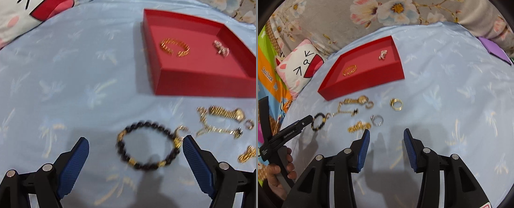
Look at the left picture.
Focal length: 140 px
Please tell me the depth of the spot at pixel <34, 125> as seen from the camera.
~15.9 cm
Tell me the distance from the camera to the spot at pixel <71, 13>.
~36.7 cm
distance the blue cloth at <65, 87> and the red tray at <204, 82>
~19.8 cm
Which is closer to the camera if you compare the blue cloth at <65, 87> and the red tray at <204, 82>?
The red tray
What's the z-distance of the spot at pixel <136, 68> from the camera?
~22.7 cm
